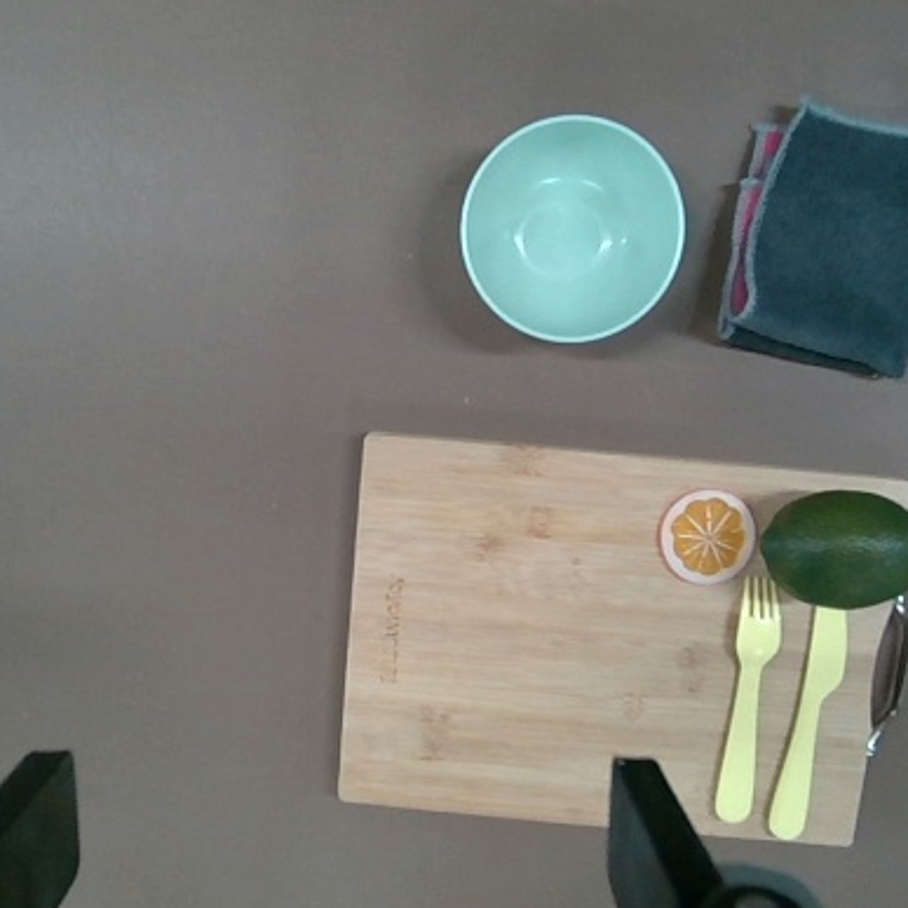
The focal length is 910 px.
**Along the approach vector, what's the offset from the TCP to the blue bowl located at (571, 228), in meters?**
Approx. 0.382 meters.

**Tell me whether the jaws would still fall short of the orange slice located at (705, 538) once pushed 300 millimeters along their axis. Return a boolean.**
True

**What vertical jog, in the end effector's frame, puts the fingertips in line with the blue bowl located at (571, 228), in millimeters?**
Up: 145 millimeters.

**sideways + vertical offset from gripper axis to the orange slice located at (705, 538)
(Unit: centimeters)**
Right: 19.1 centimeters and down: 3.8 centimeters.

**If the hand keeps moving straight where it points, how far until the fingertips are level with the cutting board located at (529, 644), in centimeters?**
Approx. 38.9 centimeters.

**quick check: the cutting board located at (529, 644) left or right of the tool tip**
Right.

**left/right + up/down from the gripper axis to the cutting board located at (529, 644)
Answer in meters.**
Right: 0.087 meters and down: 0.107 meters.

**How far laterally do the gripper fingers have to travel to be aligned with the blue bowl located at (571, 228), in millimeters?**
Right: 107 millimeters.

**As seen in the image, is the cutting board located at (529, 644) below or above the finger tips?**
Above.

